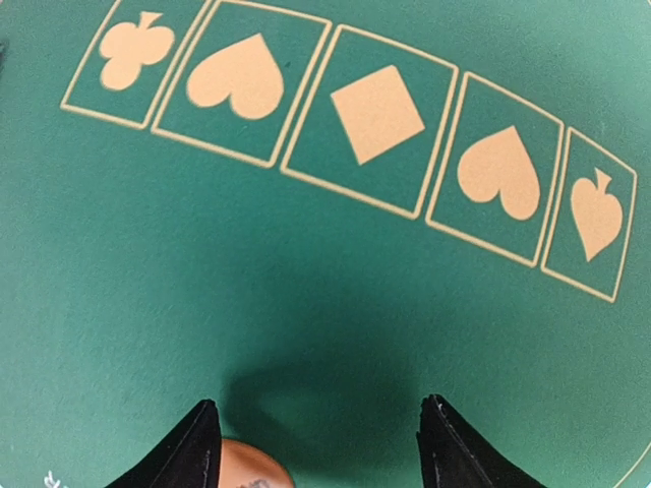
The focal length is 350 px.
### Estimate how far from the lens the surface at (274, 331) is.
0.100 m

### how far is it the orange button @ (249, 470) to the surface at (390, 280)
0.077 m

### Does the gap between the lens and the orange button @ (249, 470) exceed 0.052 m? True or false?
True

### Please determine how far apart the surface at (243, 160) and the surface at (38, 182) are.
0.082 m

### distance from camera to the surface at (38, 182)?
0.101 m

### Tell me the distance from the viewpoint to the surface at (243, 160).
0.101 m

